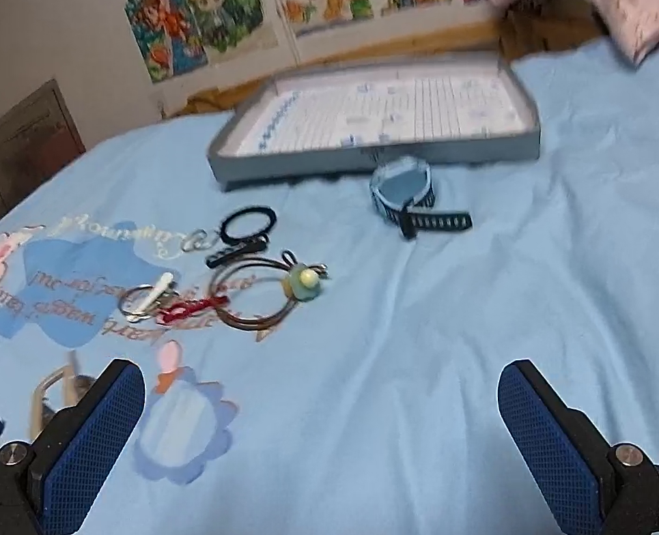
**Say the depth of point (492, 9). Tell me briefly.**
Depth: 1040 millimetres.

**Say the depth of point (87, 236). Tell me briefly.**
Depth: 418 millimetres.

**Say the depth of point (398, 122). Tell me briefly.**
Depth: 465 millimetres.

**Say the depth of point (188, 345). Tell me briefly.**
Depth: 249 millimetres.

